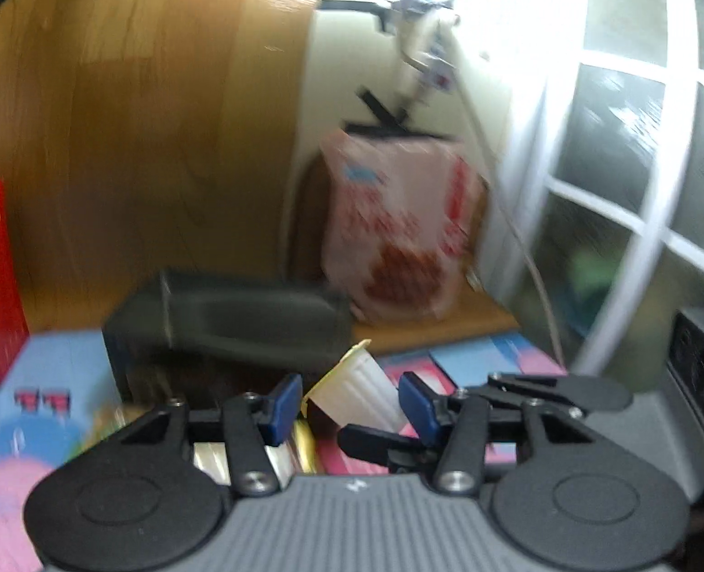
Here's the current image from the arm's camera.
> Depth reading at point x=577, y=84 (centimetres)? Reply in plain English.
43.9 cm, roughly.
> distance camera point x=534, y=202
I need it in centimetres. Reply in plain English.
I'd estimate 56.5 cm.
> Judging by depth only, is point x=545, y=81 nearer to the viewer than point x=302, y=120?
no
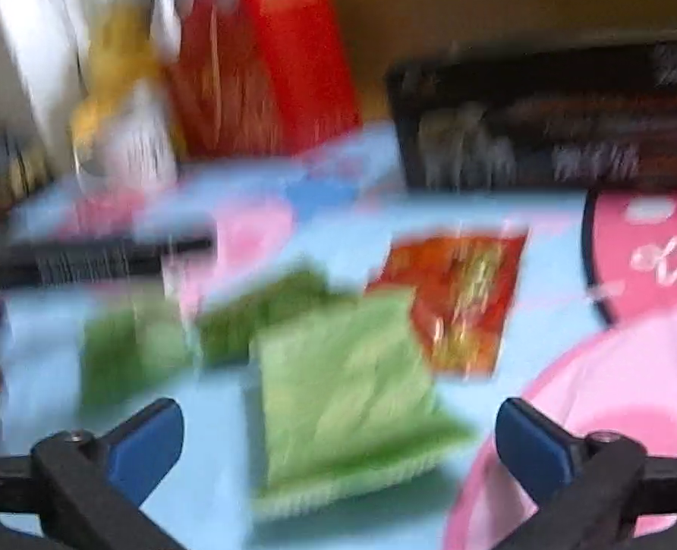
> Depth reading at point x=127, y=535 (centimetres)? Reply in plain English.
6.2 cm, roughly.
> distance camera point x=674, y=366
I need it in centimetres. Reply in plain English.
I'd estimate 15.7 cm.
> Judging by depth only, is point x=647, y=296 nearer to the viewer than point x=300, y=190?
yes
